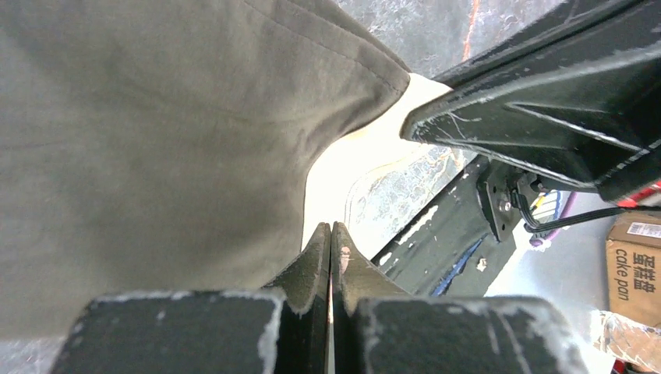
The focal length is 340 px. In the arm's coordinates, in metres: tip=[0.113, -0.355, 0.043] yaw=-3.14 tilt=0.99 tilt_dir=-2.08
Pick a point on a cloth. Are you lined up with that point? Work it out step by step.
Cloth: at (180, 101)
Going straight down, the gripper lands at: (302, 222)
Offset right in the image ≈ -0.055 m
Offset up in the image ≈ 0.054 m
Image right, in the arm's axes = (cos(yaw), sin(yaw)) = (cos(-3.14), sin(-3.14)) = (-1.000, -0.002)
Image up, in the arm's axes = (-sin(yaw), cos(yaw)) = (0.002, -1.000)
Move = offset right × image right + offset up × image up = -0.055 × (-1.000, -0.002) + 0.054 × (0.002, -1.000) = (0.055, -0.054) m
Target = tip + move = (0.113, -0.355) + (0.055, -0.054) = (0.168, -0.409) m
Length of the move = √(0.055² + (-0.054)²) = 0.077 m
Lined up (within 0.02 m)? 0.077 ≥ 0.02, so no
